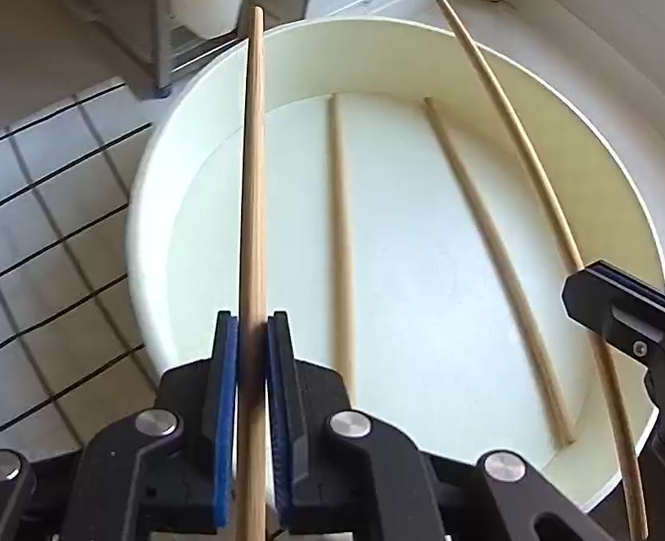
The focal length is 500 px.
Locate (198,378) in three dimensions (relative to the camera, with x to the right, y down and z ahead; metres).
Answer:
(-0.025, 0.021, 0.092)

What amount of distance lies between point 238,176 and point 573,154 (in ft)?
0.711

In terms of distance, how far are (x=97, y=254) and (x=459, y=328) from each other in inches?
7.81

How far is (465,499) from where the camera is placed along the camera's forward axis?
0.073 m

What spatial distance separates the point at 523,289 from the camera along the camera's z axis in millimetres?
284

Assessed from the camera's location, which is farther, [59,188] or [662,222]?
[662,222]

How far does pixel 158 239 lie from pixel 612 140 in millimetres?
422

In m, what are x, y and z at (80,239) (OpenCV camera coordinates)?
(-0.138, -0.014, 0.251)

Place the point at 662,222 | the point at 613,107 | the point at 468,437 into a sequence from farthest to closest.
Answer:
1. the point at 613,107
2. the point at 662,222
3. the point at 468,437

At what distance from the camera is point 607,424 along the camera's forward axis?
0.770ft

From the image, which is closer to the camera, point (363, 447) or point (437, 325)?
point (363, 447)

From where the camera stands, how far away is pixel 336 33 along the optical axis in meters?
0.270

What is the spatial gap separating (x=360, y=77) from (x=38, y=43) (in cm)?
24.8

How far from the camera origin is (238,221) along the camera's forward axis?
255 millimetres

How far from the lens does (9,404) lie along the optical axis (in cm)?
20.5

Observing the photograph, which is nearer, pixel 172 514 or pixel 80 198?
pixel 172 514

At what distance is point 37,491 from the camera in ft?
0.207

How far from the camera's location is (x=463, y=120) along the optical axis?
328 mm

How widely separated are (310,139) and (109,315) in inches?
6.03

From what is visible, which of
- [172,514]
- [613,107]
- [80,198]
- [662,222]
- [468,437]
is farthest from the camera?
[613,107]

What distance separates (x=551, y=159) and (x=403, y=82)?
11.4 cm

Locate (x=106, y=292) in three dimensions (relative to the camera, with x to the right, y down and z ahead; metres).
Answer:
(-0.117, 0.014, 0.243)

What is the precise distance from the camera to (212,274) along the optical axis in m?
0.239
